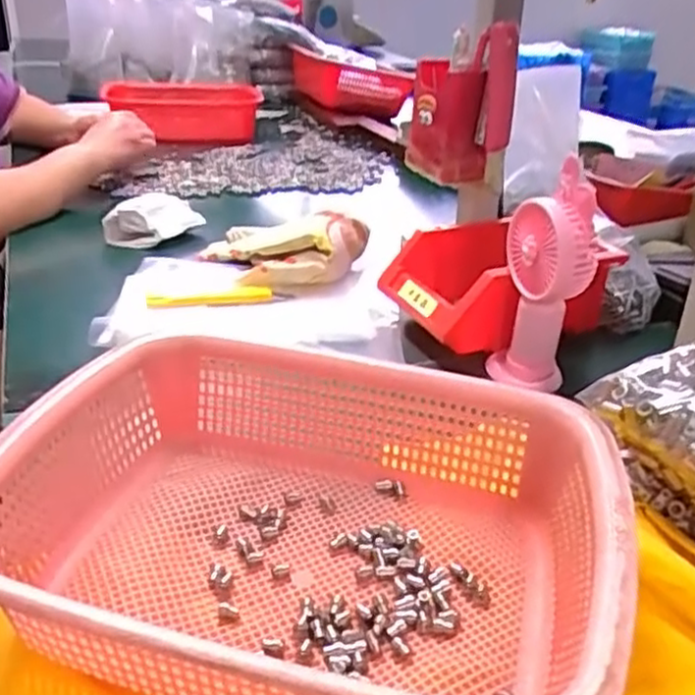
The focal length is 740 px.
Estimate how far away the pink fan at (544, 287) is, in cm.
56.5
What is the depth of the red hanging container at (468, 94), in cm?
66.6
